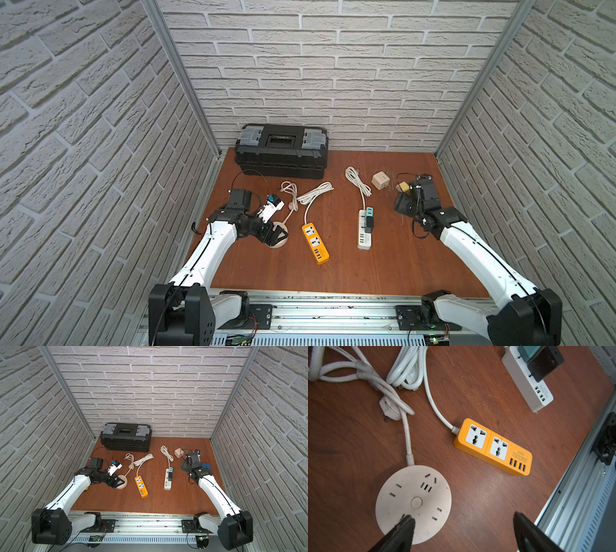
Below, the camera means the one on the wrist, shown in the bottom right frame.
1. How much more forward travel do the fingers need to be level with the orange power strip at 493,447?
0.130 m
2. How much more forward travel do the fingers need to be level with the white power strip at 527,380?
0.251 m
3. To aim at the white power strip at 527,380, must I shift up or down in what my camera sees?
up
